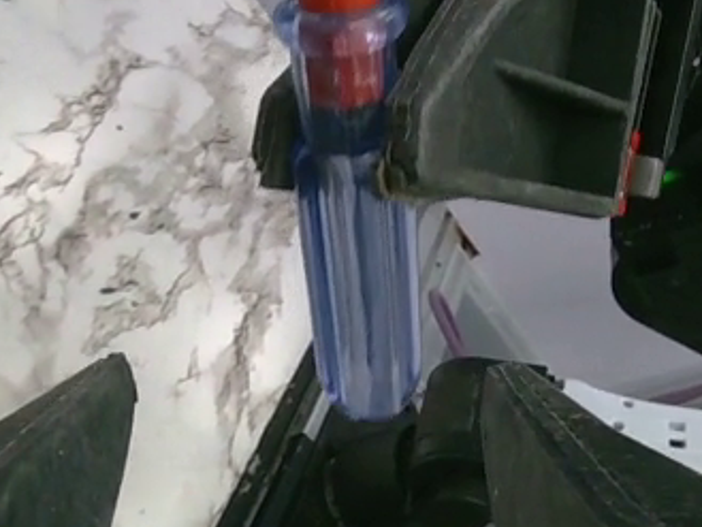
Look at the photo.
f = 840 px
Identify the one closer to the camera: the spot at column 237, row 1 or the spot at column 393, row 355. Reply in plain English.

I'd say the spot at column 393, row 355.

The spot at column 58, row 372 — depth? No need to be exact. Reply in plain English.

It's 16 in away.

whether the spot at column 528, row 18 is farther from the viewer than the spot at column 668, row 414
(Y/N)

N.

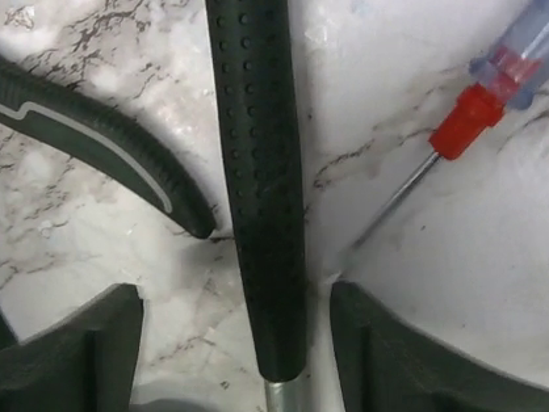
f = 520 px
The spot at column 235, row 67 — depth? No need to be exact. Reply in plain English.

It's 5 in away.

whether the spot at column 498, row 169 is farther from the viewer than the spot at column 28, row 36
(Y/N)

N.

